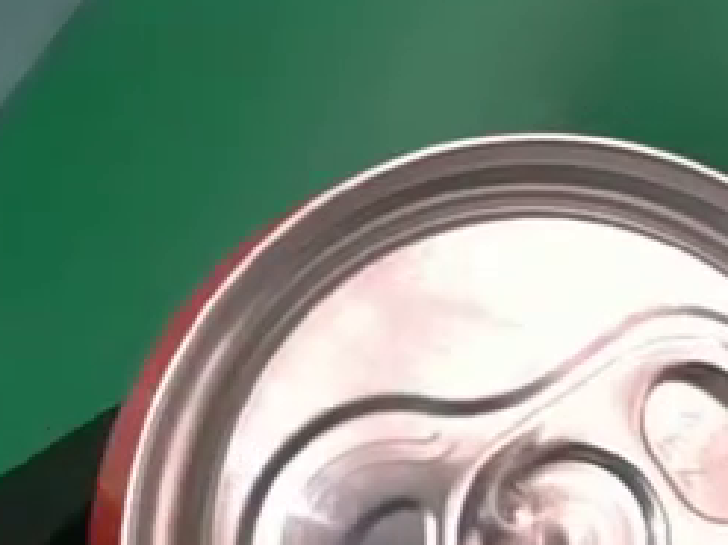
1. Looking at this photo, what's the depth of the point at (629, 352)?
~7.2 centimeters
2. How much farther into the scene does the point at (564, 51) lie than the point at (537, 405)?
~12.5 centimeters
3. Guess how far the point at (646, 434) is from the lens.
~7.0 centimeters
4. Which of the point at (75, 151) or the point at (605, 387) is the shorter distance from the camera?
the point at (605, 387)
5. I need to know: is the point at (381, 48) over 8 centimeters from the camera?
yes
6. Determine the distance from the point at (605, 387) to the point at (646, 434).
~0.5 centimeters
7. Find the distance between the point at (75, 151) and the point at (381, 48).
~6.4 centimeters
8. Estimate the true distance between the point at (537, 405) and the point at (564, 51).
~14.0 centimeters
